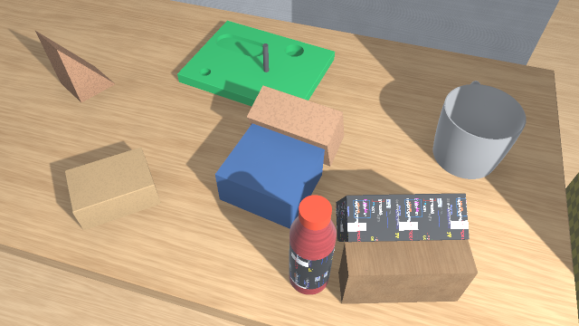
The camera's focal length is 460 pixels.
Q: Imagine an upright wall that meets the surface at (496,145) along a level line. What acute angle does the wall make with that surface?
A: around 1°
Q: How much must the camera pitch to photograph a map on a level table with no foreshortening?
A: around 39°
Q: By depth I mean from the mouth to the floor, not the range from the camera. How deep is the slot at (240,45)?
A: around 0.7 centimeters
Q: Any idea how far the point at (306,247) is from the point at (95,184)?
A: around 28.0 centimeters
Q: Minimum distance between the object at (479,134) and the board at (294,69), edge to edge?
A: around 19.2 centimeters
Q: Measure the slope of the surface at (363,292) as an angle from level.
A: around 90°
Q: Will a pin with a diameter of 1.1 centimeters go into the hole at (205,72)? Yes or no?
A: yes
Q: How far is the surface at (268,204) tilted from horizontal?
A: around 90°
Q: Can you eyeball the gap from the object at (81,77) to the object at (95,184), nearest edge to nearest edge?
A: around 16.2 centimeters
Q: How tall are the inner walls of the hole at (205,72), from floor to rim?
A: around 0.8 centimeters
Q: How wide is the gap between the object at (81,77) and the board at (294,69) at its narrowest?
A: around 9.8 centimeters
